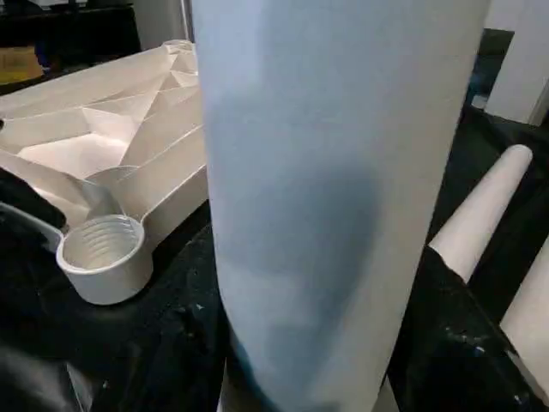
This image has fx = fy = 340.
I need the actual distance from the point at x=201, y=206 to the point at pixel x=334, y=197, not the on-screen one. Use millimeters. 255 millimeters
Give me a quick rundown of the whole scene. A large pale cylinder stands close to the camera and fills the middle of the view. To its left are an off-white angular piece with ribs and recesses and a small round cup-like part, and to its right are two more pale rod-like pieces. Most of it sits on or against a dark, shiny black covering.
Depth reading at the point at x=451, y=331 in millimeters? 62 millimeters
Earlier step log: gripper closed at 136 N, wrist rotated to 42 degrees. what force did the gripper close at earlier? 136 N
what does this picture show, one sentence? A close-up of a pale cylinder in front of a black-covered surface, with off-white molded-looking parts on the left and pale rod-like pieces on the right.
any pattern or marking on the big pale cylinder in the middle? No print, just soft shadows
